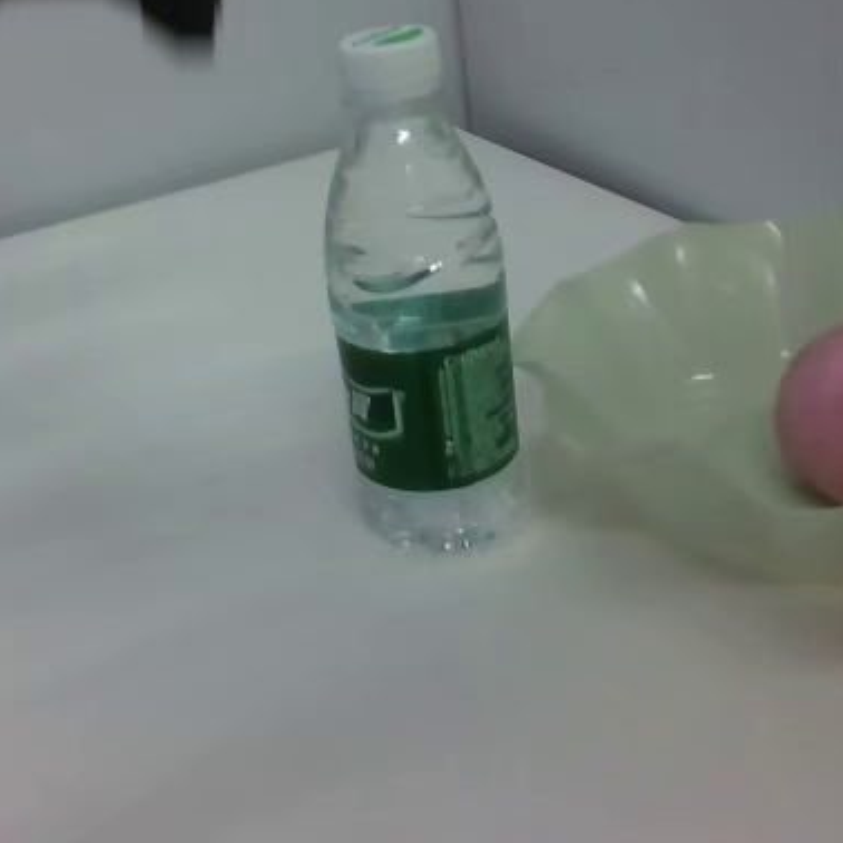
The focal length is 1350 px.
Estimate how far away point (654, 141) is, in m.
0.74
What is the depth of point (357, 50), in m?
0.41
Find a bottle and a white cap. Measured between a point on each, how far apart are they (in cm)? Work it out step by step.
Bottle: at (413, 235), depth ≈ 43.0 cm
White cap: at (393, 61), depth ≈ 41.2 cm
Offset in the image plane ≈ 5.3 cm
Depth offset = 43.0 - 41.2 = 1.8 cm
Distance = √(offset in the image plane² + depth offset²) = √(5.3² + 1.8²) = 5.6 cm
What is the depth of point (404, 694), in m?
0.42
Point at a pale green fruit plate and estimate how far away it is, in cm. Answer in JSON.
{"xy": [656, 353], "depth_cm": 54.0}
